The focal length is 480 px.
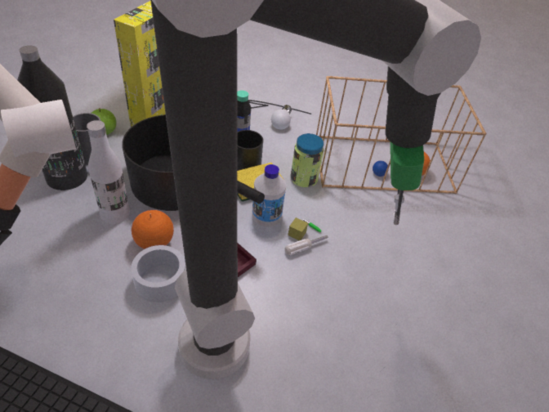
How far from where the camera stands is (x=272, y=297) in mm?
920

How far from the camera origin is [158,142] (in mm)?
1145

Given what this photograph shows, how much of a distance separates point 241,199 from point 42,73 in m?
0.462

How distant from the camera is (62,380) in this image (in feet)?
2.507

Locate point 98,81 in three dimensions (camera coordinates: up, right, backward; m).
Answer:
(0.354, -0.500, -1.377)

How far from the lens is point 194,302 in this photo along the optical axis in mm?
698

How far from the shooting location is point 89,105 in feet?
4.243

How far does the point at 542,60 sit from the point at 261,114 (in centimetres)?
112.6

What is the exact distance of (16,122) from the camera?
2.406 feet

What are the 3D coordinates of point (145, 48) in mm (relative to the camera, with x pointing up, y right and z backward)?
(354, -291, -1086)

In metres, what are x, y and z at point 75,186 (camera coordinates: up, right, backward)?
(0.043, -0.441, -1.076)

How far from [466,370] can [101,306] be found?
2.180 ft

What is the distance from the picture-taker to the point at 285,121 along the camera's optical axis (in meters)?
1.260

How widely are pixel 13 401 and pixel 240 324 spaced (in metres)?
0.363

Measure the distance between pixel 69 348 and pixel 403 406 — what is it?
1.864ft

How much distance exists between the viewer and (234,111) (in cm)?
47.3

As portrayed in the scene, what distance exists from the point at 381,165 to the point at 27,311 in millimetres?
814

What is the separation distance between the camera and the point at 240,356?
2.604 feet
